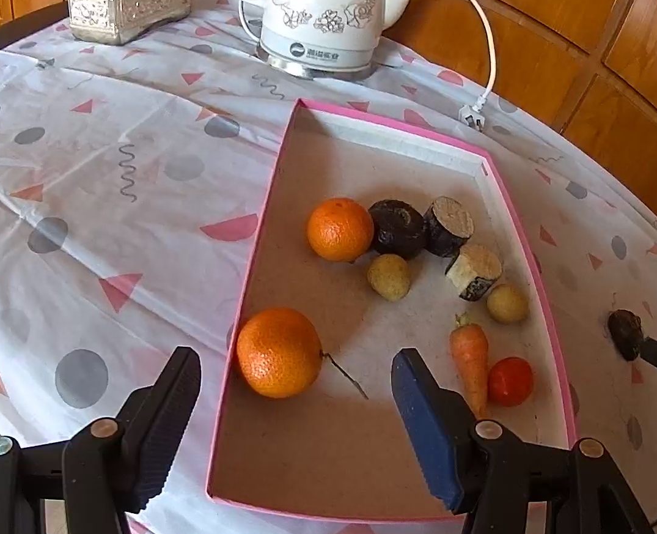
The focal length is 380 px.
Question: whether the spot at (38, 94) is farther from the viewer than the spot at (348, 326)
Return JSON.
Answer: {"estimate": true}

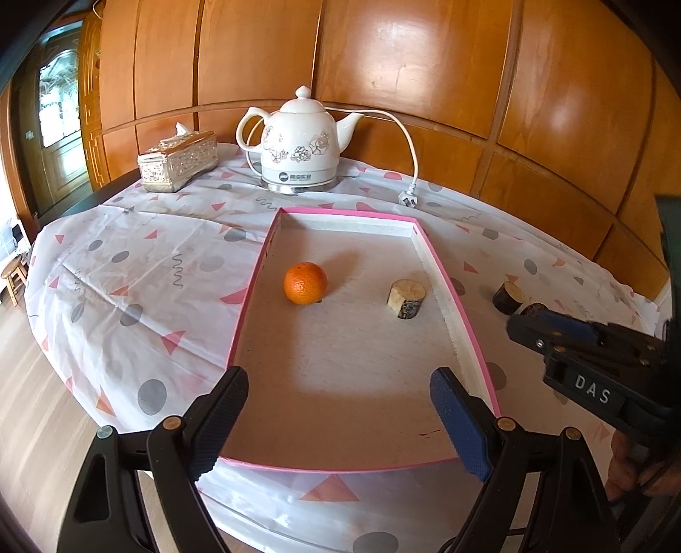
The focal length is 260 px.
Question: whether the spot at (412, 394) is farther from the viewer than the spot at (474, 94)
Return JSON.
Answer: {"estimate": false}

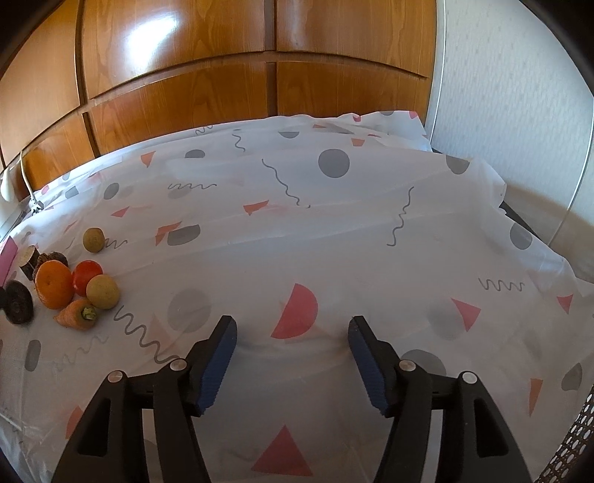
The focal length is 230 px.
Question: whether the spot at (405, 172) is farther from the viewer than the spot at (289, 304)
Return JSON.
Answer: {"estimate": true}

